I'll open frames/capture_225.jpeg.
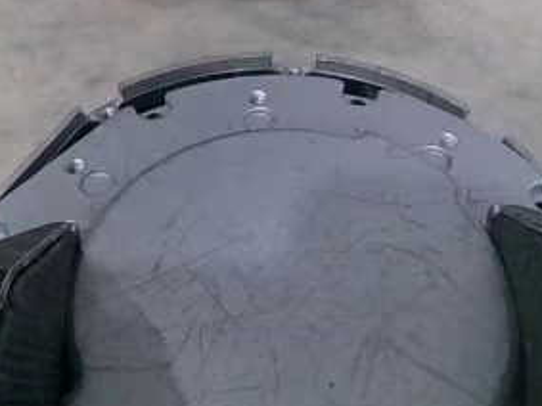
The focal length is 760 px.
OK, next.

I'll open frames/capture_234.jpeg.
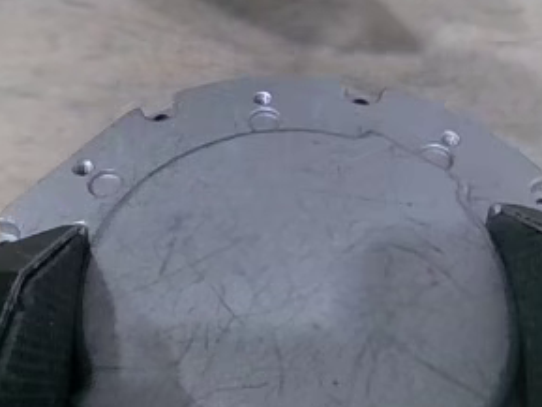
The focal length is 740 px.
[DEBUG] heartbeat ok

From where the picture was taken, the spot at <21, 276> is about 80 mm away.
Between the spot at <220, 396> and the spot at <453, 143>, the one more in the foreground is the spot at <220, 396>.
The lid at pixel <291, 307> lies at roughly 95 mm from the camera.
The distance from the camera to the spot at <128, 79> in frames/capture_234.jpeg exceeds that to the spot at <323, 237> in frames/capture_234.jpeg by 65 mm.
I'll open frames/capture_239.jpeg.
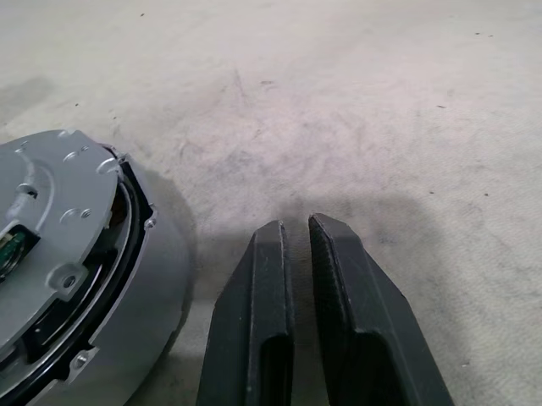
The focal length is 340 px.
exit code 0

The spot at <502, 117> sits 127 mm from the camera.
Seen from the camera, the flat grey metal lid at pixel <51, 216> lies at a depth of 83 mm.
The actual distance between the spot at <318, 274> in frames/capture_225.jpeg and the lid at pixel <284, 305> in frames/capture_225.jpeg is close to 7 mm.
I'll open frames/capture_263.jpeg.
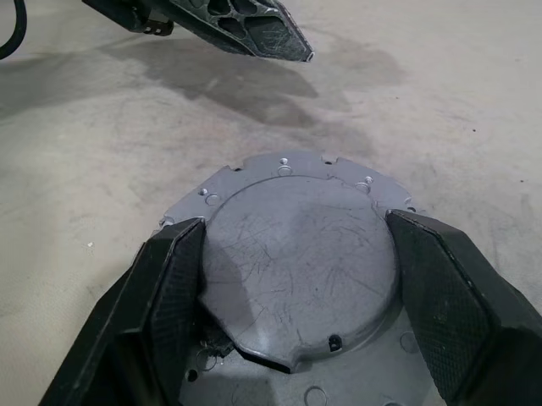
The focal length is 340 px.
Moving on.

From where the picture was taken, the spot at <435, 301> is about 74 mm away.
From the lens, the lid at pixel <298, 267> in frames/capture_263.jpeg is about 93 mm away.
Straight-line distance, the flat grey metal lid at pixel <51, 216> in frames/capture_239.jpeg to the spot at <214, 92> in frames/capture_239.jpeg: 110 mm.
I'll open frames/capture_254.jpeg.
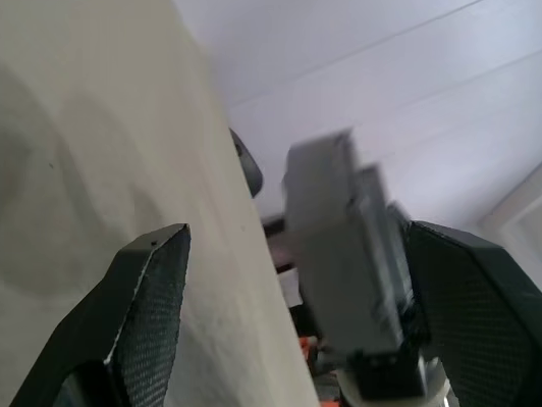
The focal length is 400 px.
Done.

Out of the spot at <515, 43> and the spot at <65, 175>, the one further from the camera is the spot at <515, 43>.
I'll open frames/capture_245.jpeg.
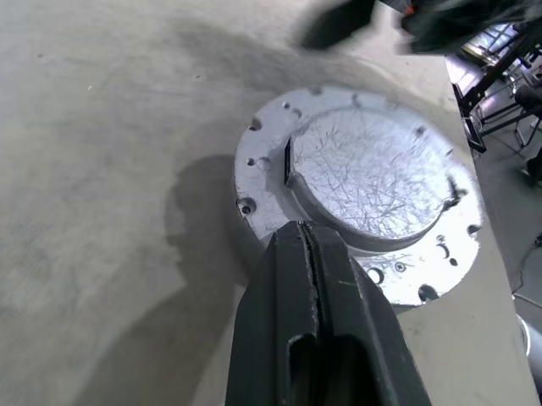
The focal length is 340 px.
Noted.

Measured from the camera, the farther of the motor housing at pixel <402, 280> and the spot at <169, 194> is the spot at <169, 194>.
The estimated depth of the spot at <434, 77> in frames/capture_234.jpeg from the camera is 169 mm.
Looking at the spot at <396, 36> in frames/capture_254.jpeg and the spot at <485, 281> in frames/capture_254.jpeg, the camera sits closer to the spot at <485, 281> in frames/capture_254.jpeg.
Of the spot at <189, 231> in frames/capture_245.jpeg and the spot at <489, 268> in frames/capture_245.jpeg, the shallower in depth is the spot at <189, 231> in frames/capture_245.jpeg.
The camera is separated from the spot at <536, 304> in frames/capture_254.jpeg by 65 mm.
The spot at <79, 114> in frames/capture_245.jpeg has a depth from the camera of 134 mm.
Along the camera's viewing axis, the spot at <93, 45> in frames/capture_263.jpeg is 216 mm out.
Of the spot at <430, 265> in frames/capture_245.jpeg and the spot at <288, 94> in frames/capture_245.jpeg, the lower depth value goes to the spot at <430, 265> in frames/capture_245.jpeg.
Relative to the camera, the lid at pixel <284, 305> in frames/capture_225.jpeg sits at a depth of 96 mm.
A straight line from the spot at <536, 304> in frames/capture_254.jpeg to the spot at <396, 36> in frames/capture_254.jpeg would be 982 mm long.
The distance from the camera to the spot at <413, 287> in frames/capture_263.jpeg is 85 mm.
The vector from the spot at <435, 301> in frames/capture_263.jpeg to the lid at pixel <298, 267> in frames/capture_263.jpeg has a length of 35 mm.
